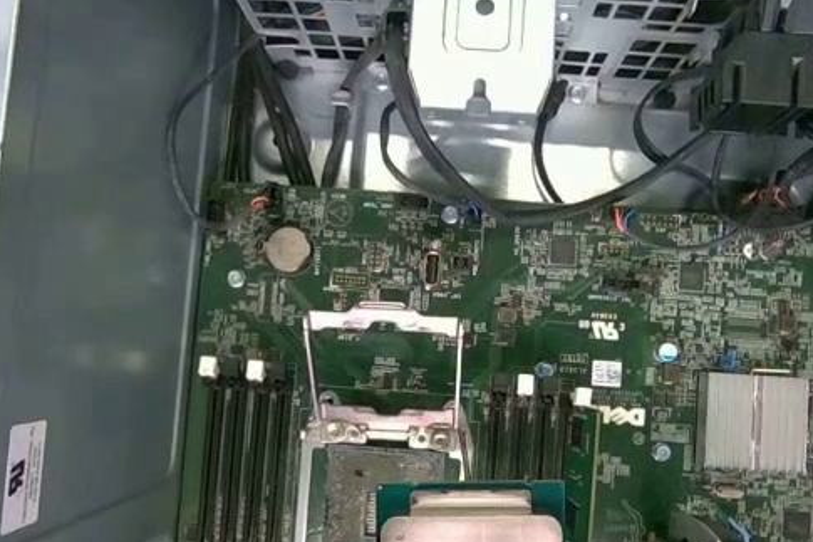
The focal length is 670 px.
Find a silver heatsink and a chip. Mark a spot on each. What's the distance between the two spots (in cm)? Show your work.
Silver heatsink: pixel (751, 413), depth ~ 28.2 cm
Chip: pixel (693, 274), depth ~ 29.7 cm
Offset across the image ~ 6.3 cm
Depth offset = 29.7 - 28.2 = 1.5 cm
Straight-line distance = sqrt(offset across the image**2 + depth offset**2) = sqrt(6.3**2 + 1.5**2) = 6.5 cm
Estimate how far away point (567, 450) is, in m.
0.287
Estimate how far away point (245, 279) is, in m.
0.300
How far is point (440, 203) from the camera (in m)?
0.301
